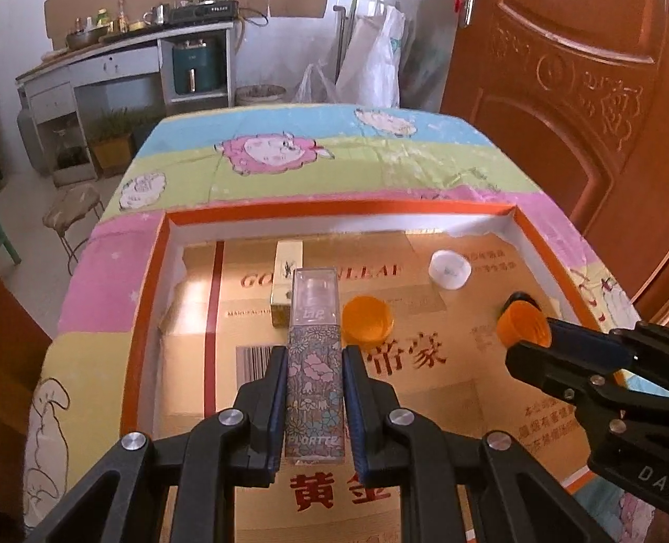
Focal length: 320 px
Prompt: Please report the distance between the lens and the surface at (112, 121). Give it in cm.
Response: Approximately 136.1 cm.

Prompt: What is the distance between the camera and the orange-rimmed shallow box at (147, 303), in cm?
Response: 16.3 cm.

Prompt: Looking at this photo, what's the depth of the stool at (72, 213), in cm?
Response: I'd estimate 80.8 cm.

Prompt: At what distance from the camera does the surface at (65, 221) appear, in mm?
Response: Around 781 mm.

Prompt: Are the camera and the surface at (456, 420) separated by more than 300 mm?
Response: nope

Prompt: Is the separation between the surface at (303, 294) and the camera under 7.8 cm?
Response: nope

